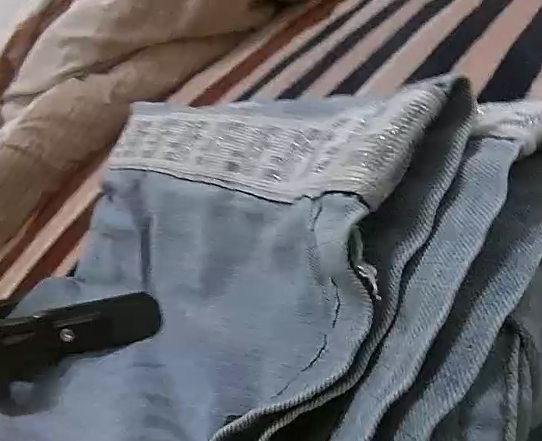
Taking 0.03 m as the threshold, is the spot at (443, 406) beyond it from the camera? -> Yep
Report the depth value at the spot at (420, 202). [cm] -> 8.1 cm
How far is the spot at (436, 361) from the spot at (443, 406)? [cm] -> 0.7 cm
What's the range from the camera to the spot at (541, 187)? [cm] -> 7.7 cm
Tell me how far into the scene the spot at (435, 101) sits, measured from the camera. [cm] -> 8.7 cm
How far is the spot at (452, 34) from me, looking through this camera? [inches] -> 13.3 in
